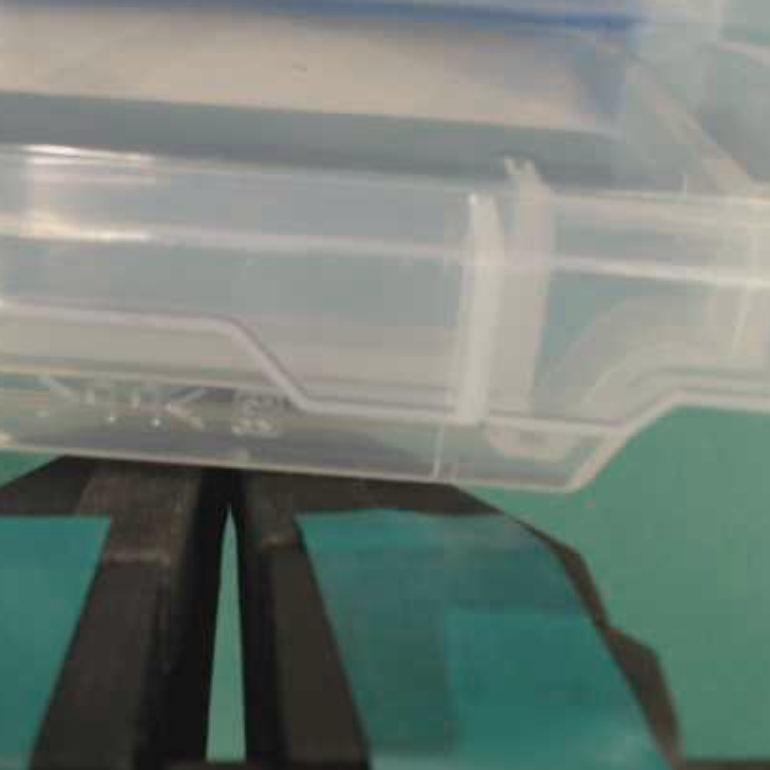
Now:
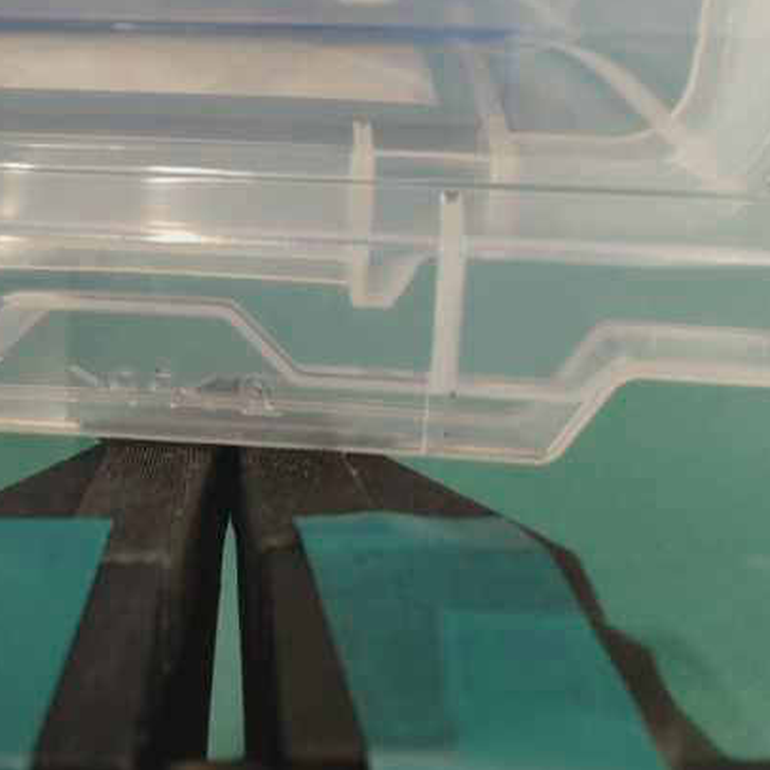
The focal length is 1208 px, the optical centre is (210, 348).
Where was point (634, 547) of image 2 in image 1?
[723, 679]
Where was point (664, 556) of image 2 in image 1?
[758, 691]
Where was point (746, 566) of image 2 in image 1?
out of view
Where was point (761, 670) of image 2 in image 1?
out of view
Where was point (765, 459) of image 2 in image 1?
out of view
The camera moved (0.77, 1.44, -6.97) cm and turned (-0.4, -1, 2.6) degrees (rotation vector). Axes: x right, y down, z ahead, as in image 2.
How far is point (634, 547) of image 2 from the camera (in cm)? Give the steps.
Match in image 1: (723, 679)
Lens distortion: small
Without the rotation = (723, 679) rotated by (0.4, 1, -2.6) degrees = (762, 648)
Parallax in x = 762 - 634 = 128 px
Pixels from centre = 762 - 210 = 552 px
Depth = (focal length * move right - pixels from centre * move ahead) / parallax = (1208 * 0.77 - 552 * (-6.97)) / 128 = (930.16 - (-3847.44)) / 128 = 4777.6 / 128 = 37.3 cm
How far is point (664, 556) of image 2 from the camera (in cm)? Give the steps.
Match in image 1: (758, 691)
Lens distortion: small
Without the rotation = (758, 691) rotated by (0.4, 1, -2.6) degrees = (798, 659)
Parallax in x = 798 - 664 = 134 px
Pixels from centre = 798 - 210 = 588 px
Depth = (focal length * move right - pixels from centre * move ahead) / parallax = (1208 * 0.77 - 588 * (-6.97)) / 134 = (930.16 - (-4098.36)) / 134 = 5028.52 / 134 = 37.5 cm
